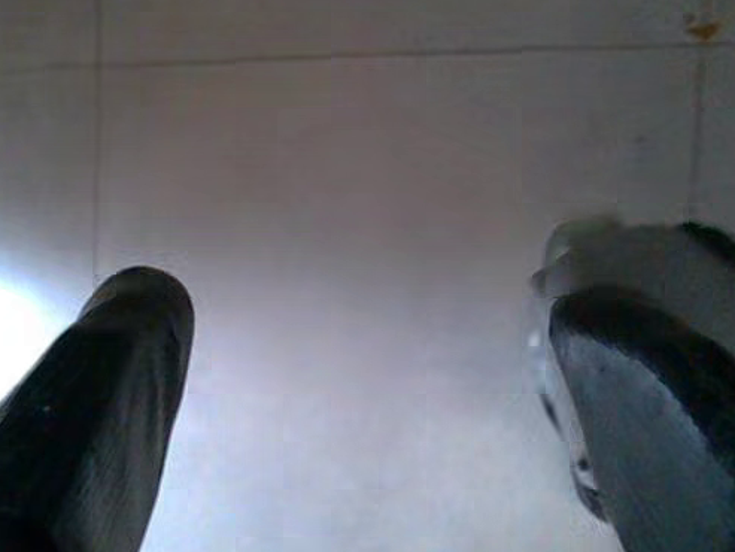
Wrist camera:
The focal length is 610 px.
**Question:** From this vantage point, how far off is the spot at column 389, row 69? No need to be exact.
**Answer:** 0.56 m.

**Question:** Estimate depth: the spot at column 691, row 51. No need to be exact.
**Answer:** 0.52 m.

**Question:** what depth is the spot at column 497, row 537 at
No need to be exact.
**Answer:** 0.58 m.

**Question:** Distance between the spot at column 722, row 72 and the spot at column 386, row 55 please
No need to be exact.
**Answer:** 0.28 m.

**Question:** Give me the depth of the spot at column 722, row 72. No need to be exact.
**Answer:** 0.52 m.

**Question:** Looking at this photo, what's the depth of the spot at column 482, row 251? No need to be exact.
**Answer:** 0.56 m.

